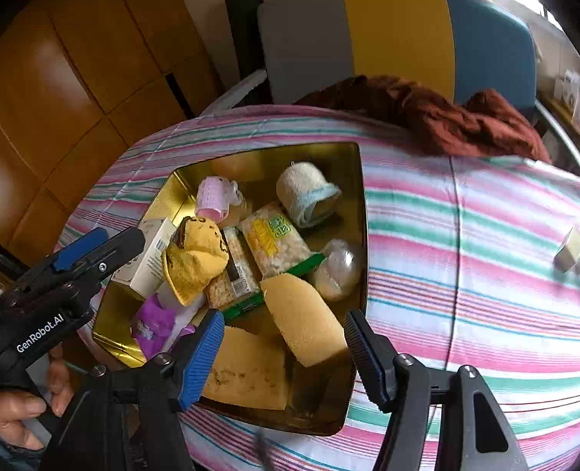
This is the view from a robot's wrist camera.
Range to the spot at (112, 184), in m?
0.538
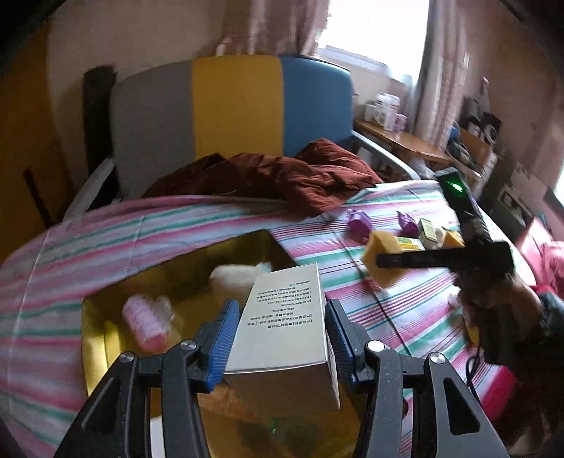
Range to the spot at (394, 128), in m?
1.115
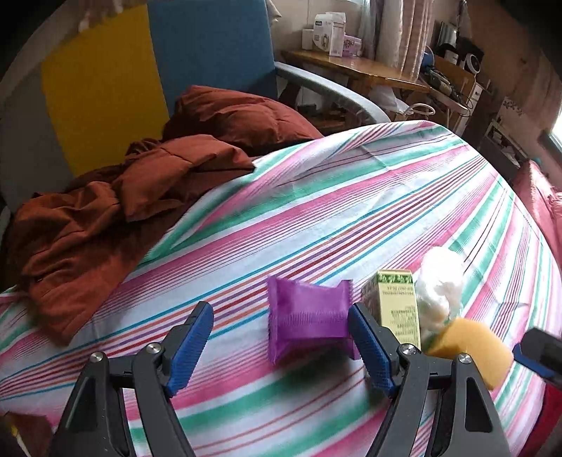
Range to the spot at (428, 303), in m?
0.123
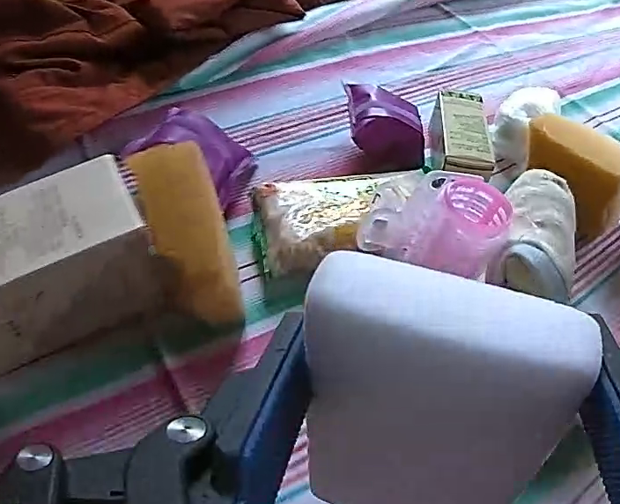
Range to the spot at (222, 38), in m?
0.369
